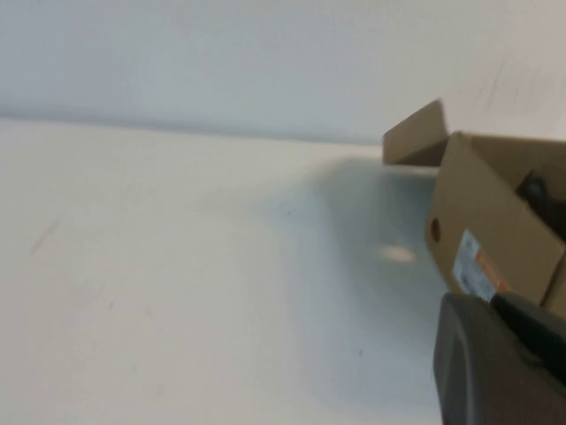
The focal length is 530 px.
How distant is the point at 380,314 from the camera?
0.46 metres

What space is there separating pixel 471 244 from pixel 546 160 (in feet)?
0.43

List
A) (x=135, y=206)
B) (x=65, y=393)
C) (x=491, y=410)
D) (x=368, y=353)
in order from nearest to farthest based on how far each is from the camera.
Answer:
(x=491, y=410), (x=65, y=393), (x=368, y=353), (x=135, y=206)

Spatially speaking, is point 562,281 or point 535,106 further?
point 535,106

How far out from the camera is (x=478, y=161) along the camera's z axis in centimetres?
45.8

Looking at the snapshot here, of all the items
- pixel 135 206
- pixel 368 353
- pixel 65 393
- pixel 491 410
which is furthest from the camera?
pixel 135 206

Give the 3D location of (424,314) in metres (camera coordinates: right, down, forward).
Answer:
(0.125, 0.078, 0.466)

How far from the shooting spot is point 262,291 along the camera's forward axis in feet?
1.52

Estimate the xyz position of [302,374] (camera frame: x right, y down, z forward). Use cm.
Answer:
(1.6, 10.8, 38.6)

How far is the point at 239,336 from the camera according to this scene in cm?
41.2

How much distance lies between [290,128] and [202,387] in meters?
0.49

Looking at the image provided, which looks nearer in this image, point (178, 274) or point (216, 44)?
point (178, 274)

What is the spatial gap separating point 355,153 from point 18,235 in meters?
0.46

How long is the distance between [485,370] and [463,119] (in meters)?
0.78

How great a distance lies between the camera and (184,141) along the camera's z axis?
0.72 m

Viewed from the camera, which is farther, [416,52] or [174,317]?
[416,52]

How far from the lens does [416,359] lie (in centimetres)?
41.6

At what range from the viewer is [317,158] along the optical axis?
2.400 ft

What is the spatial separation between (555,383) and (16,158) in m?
0.64

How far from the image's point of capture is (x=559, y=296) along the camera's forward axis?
357mm

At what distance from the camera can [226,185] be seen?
628mm

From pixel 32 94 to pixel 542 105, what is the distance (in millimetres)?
722

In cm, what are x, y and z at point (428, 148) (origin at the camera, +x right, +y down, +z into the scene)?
(15.4, -7.9, 56.0)
